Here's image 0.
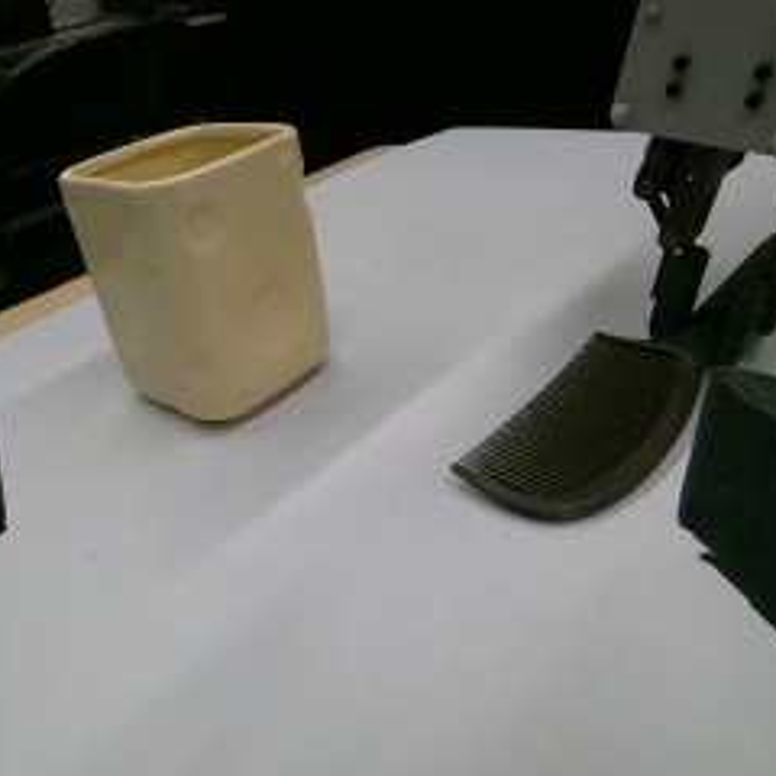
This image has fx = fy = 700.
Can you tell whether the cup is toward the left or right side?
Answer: left
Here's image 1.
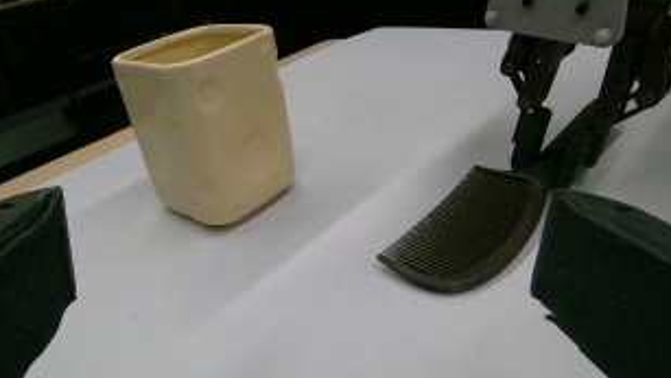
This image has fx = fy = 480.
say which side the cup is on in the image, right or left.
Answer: left
